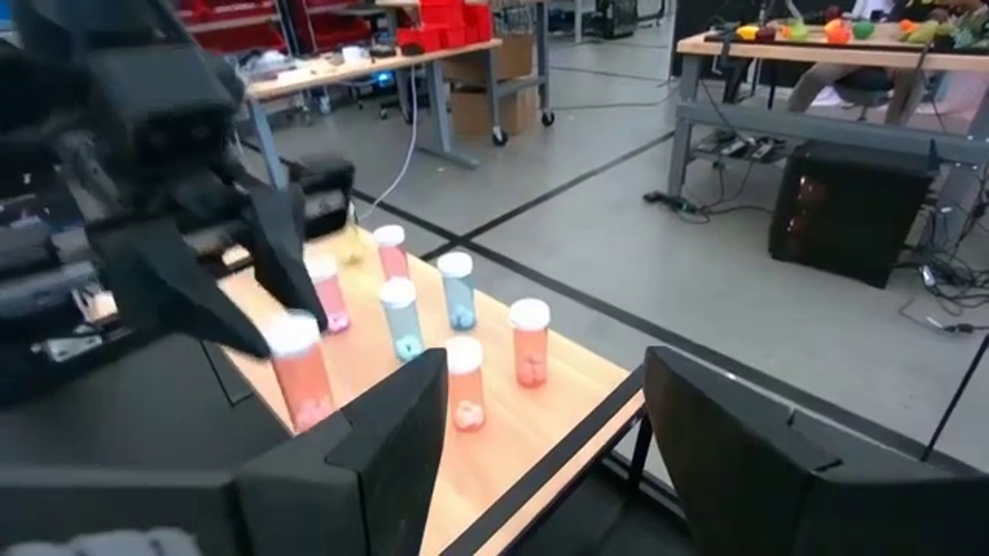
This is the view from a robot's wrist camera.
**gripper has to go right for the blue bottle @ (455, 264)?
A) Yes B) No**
B

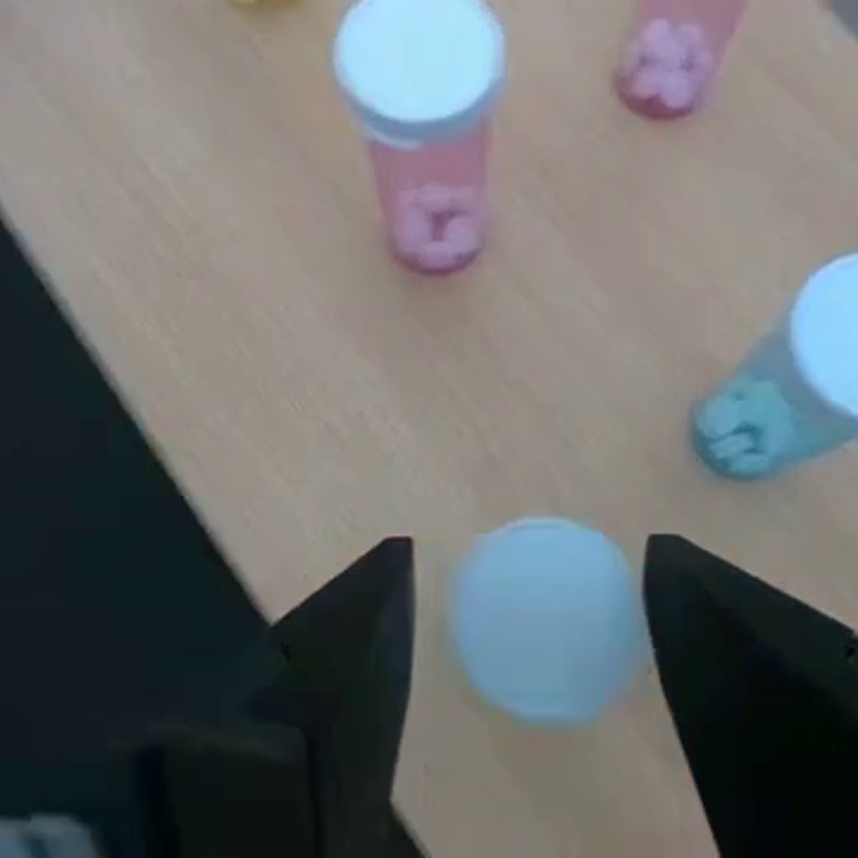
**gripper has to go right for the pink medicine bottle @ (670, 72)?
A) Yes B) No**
A

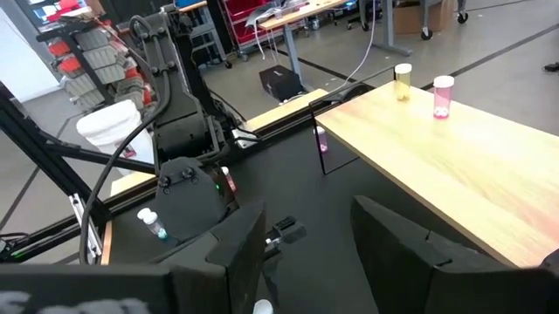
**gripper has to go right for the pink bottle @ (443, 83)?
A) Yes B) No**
A

